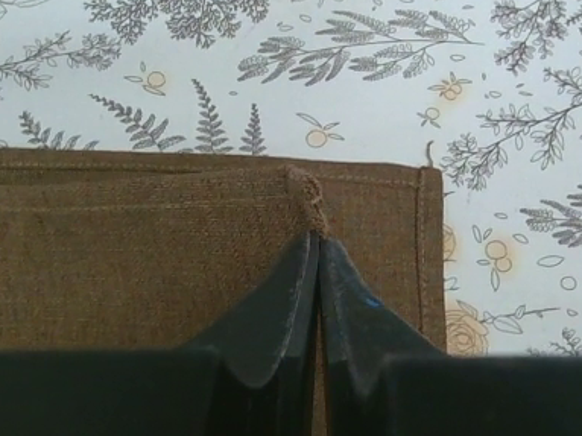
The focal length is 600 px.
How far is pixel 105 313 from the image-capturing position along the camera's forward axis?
0.753 ft

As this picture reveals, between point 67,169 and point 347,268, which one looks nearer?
point 347,268

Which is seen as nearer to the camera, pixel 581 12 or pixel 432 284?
pixel 432 284

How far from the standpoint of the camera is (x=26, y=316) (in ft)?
0.755

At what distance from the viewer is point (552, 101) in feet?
0.841

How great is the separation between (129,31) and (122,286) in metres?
0.112

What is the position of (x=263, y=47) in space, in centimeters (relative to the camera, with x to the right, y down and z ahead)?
(-1.2, -7.5, 26.0)

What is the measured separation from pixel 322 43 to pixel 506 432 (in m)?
0.246

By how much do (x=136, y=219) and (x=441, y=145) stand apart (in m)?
0.129

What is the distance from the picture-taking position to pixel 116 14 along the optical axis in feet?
0.863

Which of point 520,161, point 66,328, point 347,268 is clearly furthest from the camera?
point 520,161

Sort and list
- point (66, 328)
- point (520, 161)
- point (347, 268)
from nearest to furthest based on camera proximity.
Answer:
point (347, 268) < point (66, 328) < point (520, 161)

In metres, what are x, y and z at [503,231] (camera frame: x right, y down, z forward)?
(0.088, 0.006, 0.243)

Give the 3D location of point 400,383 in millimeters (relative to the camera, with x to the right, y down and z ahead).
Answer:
(6, 9, 33)

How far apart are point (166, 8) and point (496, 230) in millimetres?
173

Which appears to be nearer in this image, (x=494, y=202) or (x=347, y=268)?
(x=347, y=268)

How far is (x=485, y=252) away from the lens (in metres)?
0.241

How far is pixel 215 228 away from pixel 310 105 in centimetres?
6.8

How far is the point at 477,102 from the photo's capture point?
25.6cm

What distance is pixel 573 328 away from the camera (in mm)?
234

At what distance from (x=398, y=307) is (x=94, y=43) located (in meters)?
0.171

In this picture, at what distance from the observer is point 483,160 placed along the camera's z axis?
0.819 ft

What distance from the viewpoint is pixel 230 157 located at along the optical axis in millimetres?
248
